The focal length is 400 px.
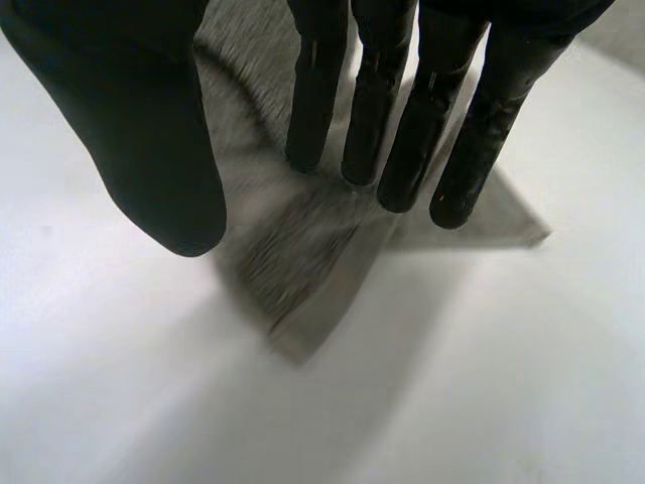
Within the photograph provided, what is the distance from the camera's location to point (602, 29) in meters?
0.58

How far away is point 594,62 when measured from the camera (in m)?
0.56
